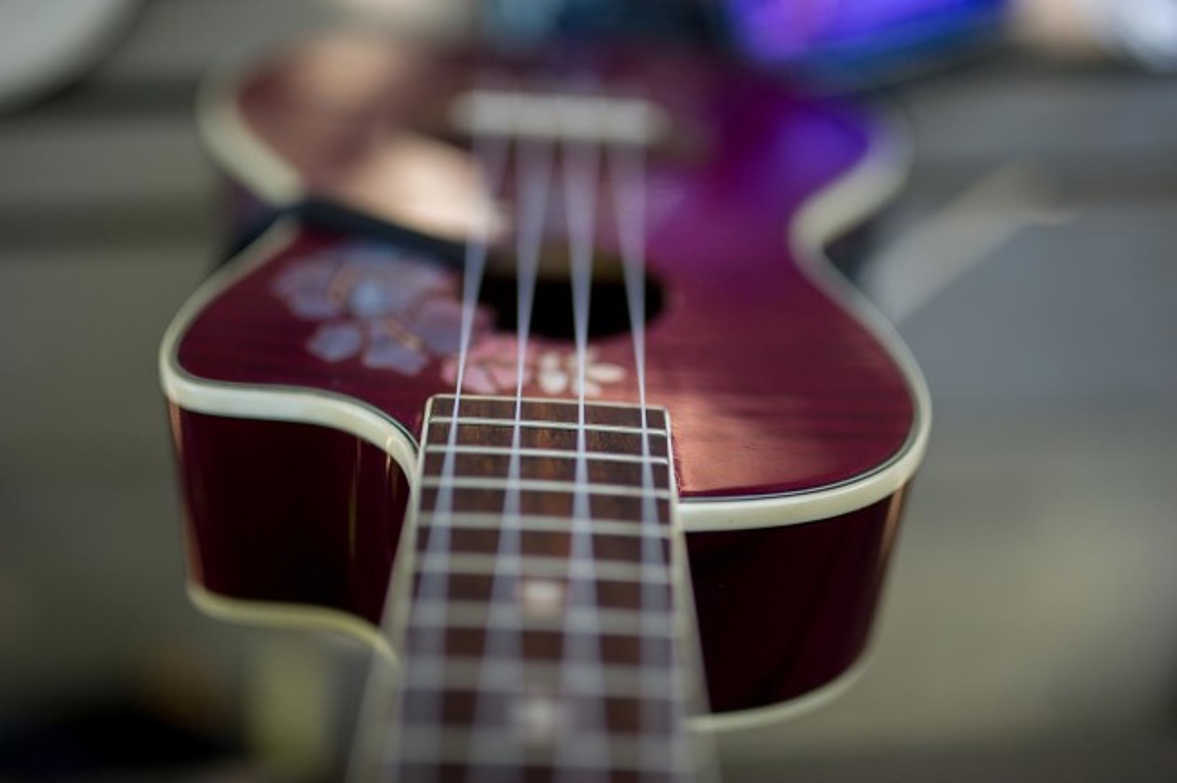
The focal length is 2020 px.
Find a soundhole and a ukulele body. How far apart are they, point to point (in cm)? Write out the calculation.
Soundhole: at (563, 298), depth ~ 48.3 cm
Ukulele body: at (385, 345), depth ~ 43.3 cm
Gap across the image ~ 3.9 cm
Depth gap = 48.3 - 43.3 = 5.0 cm
Total distance = sqrt(gap across the image**2 + depth gap**2) = sqrt(3.9**2 + 5.0**2) = 6.3 cm
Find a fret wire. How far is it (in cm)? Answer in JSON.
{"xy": [544, 754], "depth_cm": 33.6}
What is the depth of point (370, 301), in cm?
45.2
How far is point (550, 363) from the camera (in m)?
0.428
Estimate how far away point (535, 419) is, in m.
0.407
